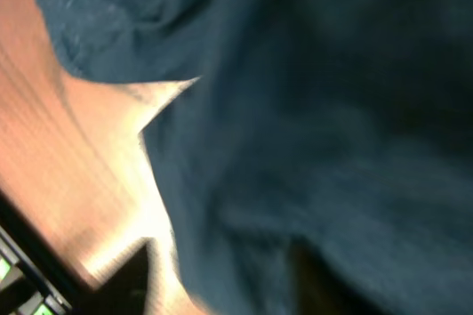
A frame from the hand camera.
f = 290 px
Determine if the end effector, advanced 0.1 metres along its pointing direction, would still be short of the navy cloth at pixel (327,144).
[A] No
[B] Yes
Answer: [A]
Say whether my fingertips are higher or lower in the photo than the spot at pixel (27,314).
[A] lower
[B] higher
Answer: [B]
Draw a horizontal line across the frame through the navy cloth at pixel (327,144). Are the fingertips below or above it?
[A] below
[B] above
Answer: [A]
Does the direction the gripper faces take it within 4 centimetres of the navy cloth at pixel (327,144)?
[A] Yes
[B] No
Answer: [B]
